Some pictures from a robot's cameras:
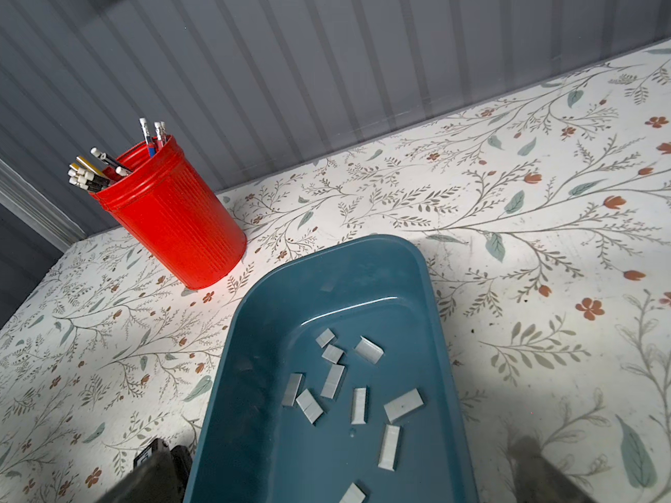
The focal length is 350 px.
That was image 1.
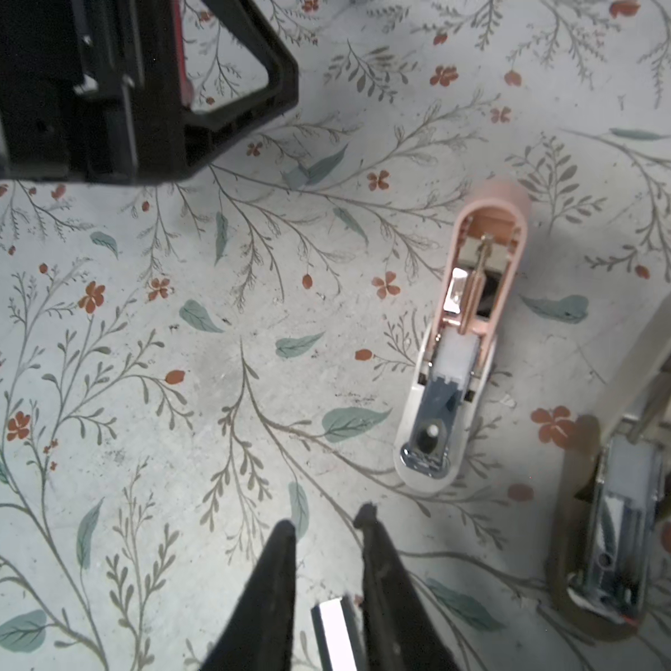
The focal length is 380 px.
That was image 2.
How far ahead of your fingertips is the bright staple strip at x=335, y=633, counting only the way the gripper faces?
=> 1.9 cm
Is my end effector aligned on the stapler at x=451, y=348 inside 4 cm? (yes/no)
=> No
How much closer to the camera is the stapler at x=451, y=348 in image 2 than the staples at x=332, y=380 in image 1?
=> 13.2 cm
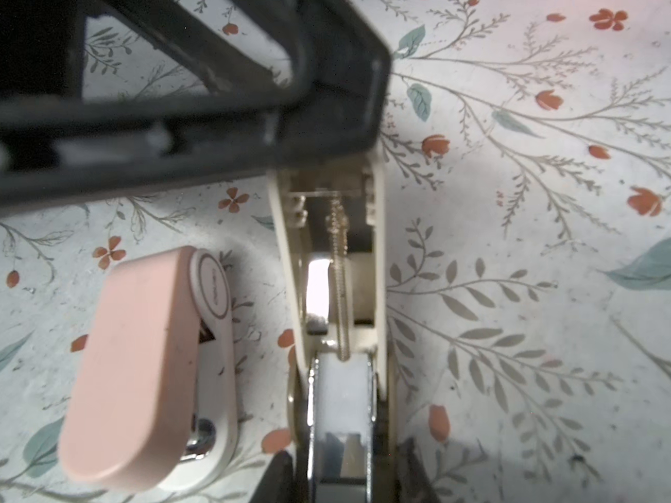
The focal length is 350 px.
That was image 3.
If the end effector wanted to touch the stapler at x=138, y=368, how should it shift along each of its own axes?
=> 4.9 cm to the left, 3.0 cm up and 0.4 cm forward
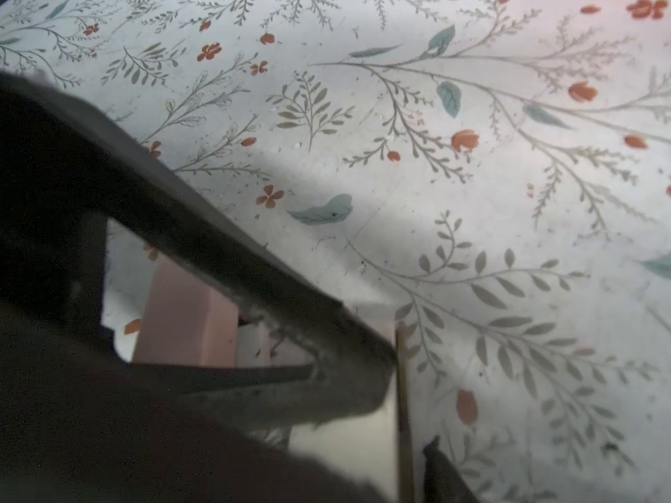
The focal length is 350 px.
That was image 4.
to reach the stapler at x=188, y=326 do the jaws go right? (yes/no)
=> No
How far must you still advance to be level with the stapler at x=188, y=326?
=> 1.7 cm
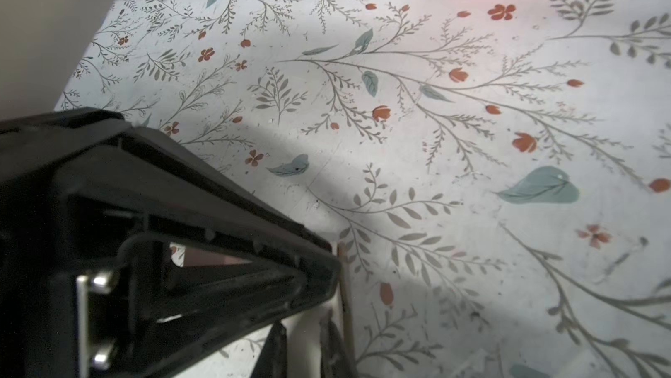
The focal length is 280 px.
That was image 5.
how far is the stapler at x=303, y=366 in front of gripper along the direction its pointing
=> 1.3 cm
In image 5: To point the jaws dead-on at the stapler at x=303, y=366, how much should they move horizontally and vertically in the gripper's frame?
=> 0.1 cm to the right and 3.6 cm down
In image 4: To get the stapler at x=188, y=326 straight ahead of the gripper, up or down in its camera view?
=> Up
